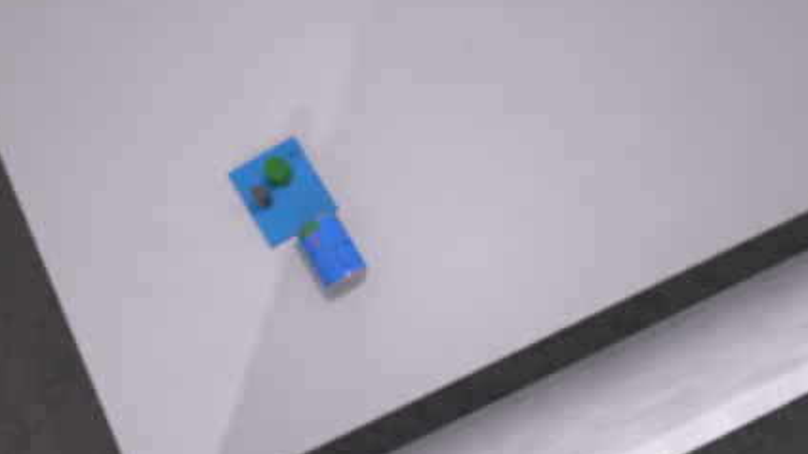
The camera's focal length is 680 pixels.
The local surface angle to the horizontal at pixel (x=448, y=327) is 0°.
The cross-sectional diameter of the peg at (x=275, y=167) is 0.04 m.
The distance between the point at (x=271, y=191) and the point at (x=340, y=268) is 0.20 m.
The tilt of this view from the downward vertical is 14°.
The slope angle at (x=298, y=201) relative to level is 0°.
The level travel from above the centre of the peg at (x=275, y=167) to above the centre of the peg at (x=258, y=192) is 0.05 m.
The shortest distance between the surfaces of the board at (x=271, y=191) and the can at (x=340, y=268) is 0.01 m.
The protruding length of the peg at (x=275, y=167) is 0.05 m.
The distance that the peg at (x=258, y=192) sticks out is 0.06 m.
